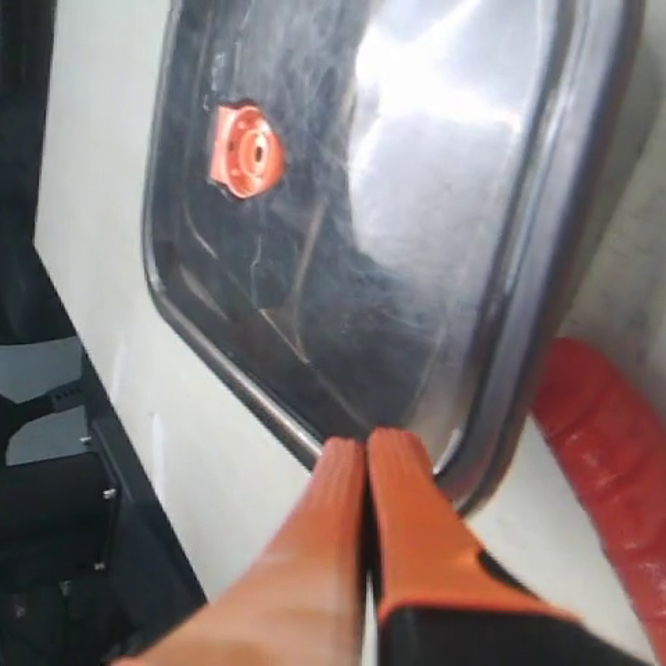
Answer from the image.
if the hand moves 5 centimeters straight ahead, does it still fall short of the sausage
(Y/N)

N

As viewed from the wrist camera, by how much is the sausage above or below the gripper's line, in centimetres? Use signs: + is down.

2.8

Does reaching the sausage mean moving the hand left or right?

right

